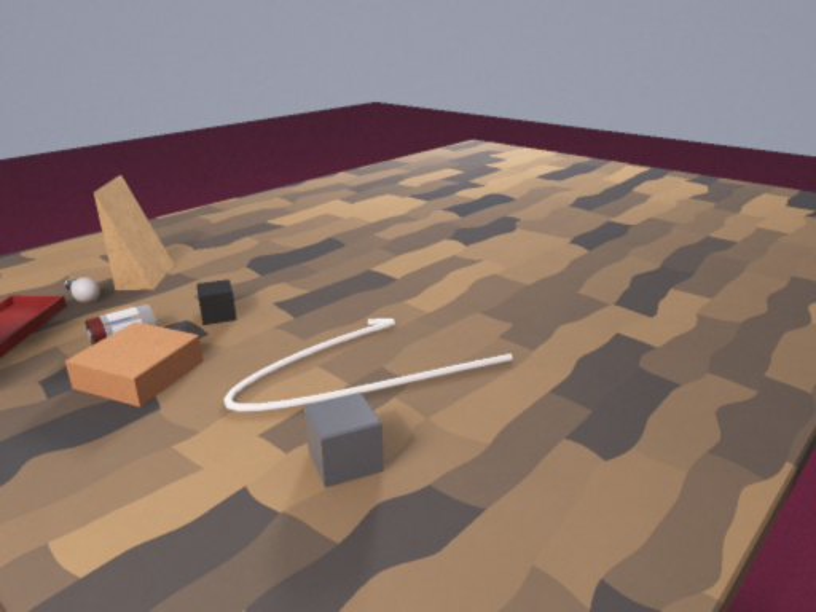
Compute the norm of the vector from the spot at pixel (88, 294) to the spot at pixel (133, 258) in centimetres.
5

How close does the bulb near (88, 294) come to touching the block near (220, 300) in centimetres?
11

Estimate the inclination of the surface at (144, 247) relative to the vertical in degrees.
21

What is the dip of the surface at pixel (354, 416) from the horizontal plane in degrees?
0

